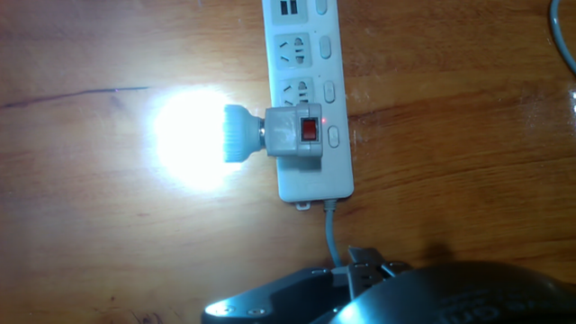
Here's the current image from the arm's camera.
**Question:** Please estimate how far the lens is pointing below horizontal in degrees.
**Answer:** 86

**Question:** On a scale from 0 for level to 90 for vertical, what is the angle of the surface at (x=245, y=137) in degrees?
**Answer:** 31

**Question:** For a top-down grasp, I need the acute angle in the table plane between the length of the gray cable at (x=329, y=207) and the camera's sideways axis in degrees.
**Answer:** 83

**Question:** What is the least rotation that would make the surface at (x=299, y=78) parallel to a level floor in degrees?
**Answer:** 2

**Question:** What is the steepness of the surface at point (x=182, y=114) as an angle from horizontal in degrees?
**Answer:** 0

